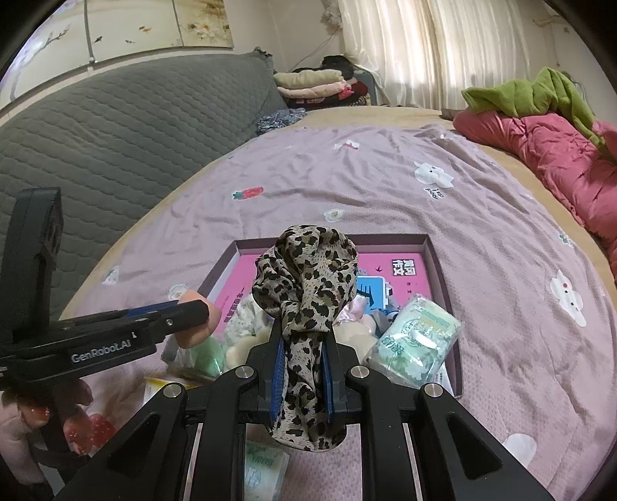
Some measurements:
Input: From where this photo was taken, how far away is the point at 205,78 in mm?
Output: 793 millimetres
Input: is the point at 380,84 nearer to camera compared to the point at 279,429
Answer yes or no.
Output: no
Input: Along the viewing direction, how far away is the point at 246,158 in mm?
Output: 719 millimetres
Input: Is the gap between the camera and the point at 314,382 smaller than 60 millimetres? Answer yes or no.
Output: no
Input: distance camera the point at 208,204
In mm, please.
Output: 541 millimetres
Input: 950 millimetres: is the point at 198,264 farther than that from the camera? Answer yes or no.
Output: no
Input: dist the point at 314,382 to the point at 208,204 in mm?
Output: 547 millimetres
Input: how far is it the point at 246,158 to the point at 380,84
In mm, please.
Output: 2200 millimetres
